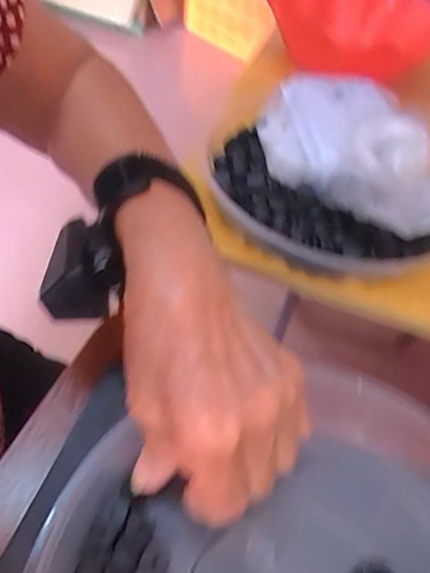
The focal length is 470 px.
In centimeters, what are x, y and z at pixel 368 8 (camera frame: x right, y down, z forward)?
(20.1, -36.3, 62.3)

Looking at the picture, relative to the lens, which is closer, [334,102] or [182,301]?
[182,301]

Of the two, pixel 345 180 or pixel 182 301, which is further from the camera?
pixel 345 180

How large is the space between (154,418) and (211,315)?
0.156 ft

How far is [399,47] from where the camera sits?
0.503 meters

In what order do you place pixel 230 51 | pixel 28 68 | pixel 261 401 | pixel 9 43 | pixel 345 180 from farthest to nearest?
pixel 230 51, pixel 345 180, pixel 28 68, pixel 9 43, pixel 261 401

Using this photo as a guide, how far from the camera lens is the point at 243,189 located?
0.393m

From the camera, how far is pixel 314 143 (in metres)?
0.384

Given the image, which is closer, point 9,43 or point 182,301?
point 182,301

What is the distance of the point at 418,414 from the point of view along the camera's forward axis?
0.243m

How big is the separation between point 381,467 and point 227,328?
0.143 metres

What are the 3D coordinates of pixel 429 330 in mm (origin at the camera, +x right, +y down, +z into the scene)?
(167, 35, 359)

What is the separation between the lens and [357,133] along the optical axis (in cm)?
35.8

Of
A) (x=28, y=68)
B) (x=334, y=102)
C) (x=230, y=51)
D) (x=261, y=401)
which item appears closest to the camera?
(x=261, y=401)

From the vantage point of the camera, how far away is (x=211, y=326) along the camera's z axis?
7.57 inches

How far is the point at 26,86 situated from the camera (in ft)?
0.996

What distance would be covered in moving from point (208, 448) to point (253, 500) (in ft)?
0.155

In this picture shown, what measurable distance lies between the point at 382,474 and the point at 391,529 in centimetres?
3.0

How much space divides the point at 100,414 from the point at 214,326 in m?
0.116

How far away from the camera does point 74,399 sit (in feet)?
0.900

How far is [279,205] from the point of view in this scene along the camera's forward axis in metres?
0.384

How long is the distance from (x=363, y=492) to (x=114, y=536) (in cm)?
13.4

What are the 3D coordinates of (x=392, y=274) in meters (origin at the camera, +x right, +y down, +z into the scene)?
(0.131, -0.009, 0.344)
